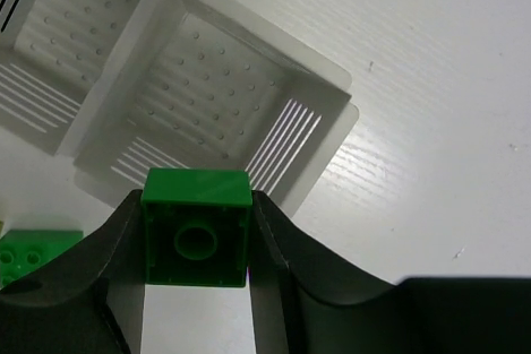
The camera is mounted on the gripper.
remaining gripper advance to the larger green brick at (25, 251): 3.9 cm
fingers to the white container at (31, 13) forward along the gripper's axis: 13.8 cm
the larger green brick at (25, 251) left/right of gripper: Left
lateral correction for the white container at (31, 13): Left 9.6 cm
